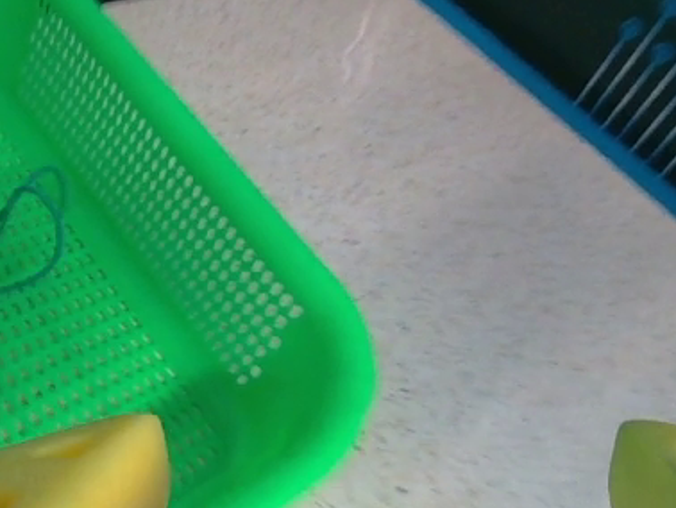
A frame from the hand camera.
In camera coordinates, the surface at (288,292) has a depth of 321 mm.
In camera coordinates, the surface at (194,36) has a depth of 549 mm.
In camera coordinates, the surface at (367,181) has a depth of 510 mm.
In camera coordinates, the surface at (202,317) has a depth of 369 mm.
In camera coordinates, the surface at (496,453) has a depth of 404 mm.
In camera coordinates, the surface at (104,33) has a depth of 371 mm.
